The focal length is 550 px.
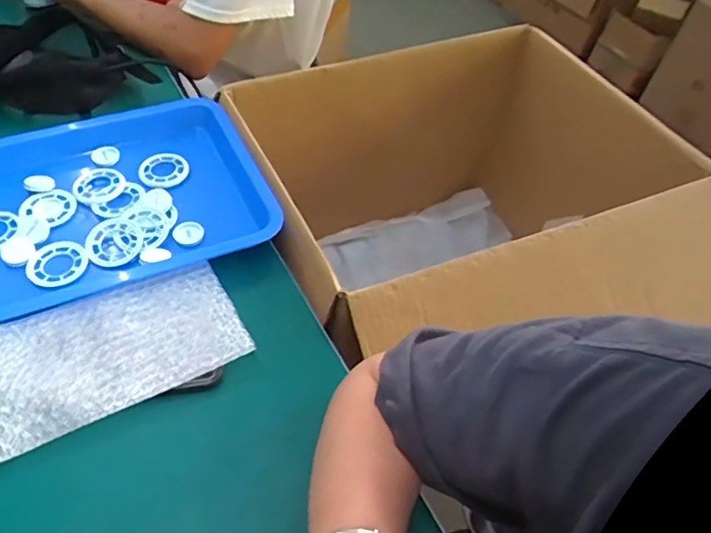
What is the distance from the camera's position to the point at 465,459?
1.027 ft

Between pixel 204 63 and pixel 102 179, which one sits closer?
pixel 102 179

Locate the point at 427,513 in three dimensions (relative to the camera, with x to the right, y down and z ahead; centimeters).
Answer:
(5.5, 18.9, 42.4)

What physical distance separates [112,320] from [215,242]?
0.132 m

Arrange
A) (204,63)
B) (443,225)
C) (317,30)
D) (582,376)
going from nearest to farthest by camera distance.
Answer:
1. (582,376)
2. (204,63)
3. (317,30)
4. (443,225)

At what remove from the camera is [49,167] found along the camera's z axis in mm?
641

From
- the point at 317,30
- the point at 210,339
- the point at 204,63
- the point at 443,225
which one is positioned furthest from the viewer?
the point at 443,225

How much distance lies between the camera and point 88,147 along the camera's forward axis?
0.661m

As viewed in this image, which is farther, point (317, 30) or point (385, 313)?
point (317, 30)

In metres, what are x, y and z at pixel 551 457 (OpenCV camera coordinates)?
(0.095, 0.093, 0.276)

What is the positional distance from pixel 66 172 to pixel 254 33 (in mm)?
385

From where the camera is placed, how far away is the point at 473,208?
107.0 centimetres

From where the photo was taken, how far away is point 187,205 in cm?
60.5

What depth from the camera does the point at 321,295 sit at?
21.14 inches

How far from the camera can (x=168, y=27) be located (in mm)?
749

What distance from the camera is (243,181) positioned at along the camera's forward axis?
0.613m

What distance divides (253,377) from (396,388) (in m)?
0.168

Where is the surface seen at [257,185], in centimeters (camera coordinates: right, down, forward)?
(-10.7, -8.7, 59.4)

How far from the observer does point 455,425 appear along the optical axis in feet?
1.038

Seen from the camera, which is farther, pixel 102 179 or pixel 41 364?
pixel 102 179

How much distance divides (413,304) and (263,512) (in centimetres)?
22.8

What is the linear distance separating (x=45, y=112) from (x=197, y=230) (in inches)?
11.97

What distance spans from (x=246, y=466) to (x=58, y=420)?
0.155 meters
